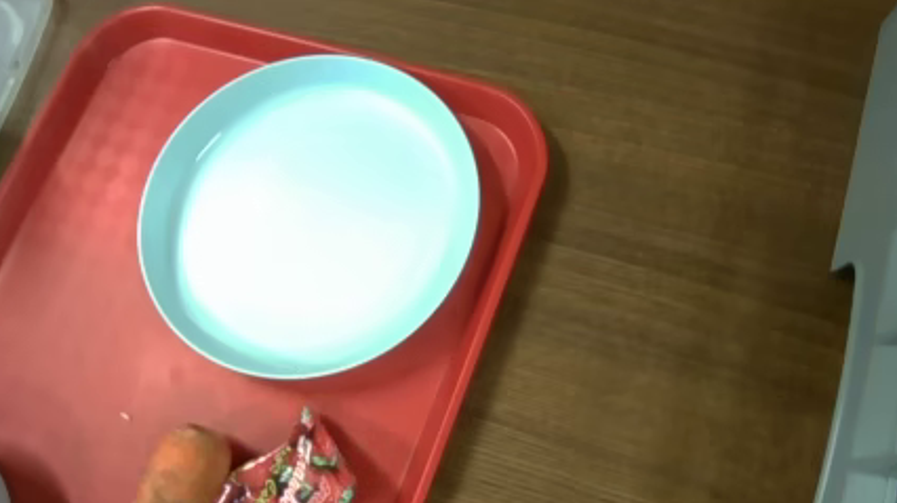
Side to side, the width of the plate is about 7.3 inches.
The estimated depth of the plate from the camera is 14.9 inches.
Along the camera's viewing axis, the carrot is 12.3 inches out.
